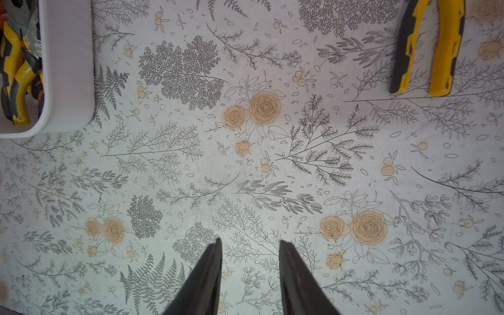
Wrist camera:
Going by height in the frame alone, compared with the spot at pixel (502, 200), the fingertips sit lower.
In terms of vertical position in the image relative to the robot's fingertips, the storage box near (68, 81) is further up.
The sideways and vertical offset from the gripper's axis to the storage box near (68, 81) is 24.0 centimetres left and 6.4 centimetres up.
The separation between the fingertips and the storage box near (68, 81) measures 30.9 centimetres.
